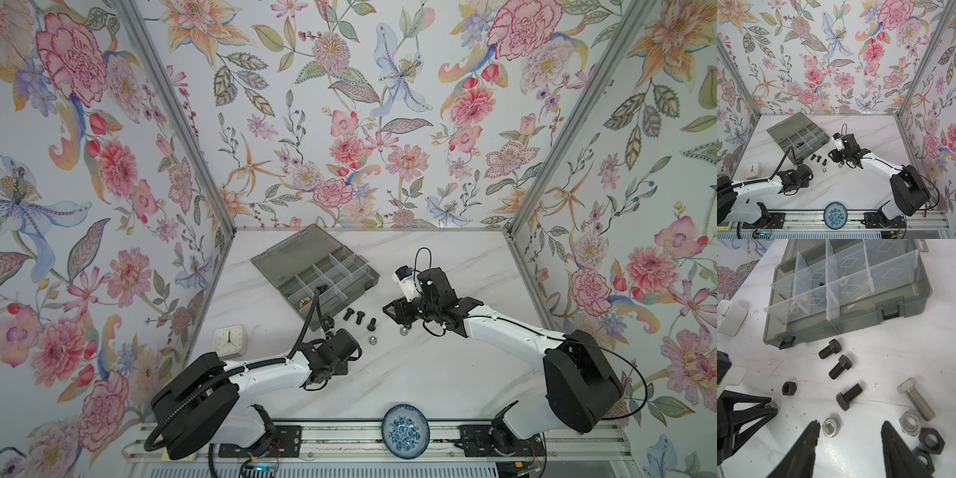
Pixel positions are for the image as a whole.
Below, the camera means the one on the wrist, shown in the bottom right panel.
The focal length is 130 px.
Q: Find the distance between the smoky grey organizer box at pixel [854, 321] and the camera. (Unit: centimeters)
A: Approximately 21.2 cm
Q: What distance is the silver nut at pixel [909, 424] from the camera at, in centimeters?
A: Approximately 17.2 cm
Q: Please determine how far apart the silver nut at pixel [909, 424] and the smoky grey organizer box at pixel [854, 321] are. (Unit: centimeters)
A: Approximately 15.8 cm
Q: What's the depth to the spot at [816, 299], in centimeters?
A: Approximately 25.6 cm
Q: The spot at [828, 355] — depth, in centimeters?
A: Approximately 24.8 cm
